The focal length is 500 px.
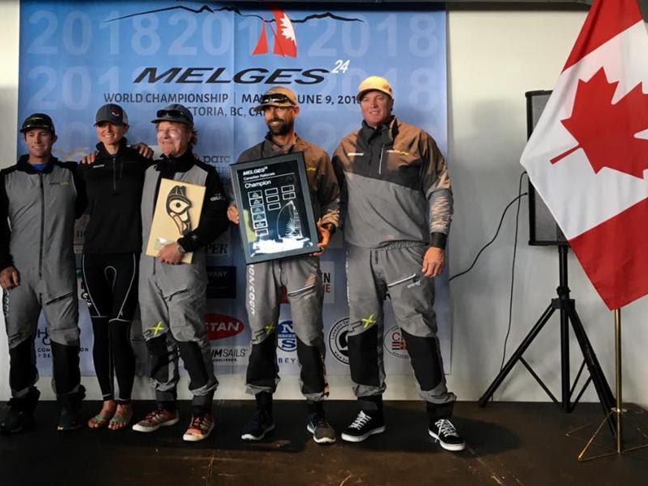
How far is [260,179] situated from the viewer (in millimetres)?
2500

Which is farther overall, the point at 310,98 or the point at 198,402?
the point at 310,98

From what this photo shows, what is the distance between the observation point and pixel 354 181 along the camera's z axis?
2561 mm

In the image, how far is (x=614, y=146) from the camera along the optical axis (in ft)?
7.30

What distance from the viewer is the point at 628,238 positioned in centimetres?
219

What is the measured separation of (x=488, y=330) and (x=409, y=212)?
1172 mm

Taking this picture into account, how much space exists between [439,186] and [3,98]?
276cm

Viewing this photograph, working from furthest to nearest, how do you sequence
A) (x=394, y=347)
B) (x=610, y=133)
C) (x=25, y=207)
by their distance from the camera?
1. (x=394, y=347)
2. (x=25, y=207)
3. (x=610, y=133)

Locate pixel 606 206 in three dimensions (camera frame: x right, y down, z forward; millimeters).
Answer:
(1259, -164, 2225)

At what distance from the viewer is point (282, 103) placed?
8.18ft

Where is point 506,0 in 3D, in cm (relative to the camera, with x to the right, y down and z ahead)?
(115, -152, 313)

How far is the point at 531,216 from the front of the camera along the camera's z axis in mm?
2865

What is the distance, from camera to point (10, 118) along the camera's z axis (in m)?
3.14

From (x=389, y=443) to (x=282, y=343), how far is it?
0.98 metres

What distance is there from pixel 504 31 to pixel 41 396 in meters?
3.71

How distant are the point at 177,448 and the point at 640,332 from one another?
2865mm

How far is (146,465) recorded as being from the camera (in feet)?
7.25

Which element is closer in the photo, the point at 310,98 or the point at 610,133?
the point at 610,133

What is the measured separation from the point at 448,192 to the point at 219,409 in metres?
1.82

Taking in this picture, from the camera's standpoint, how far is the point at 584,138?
2254 millimetres

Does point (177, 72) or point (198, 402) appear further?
point (177, 72)

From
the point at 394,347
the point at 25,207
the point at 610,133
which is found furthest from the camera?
the point at 394,347

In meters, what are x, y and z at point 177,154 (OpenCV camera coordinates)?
(-0.78, -0.47, 2.66)
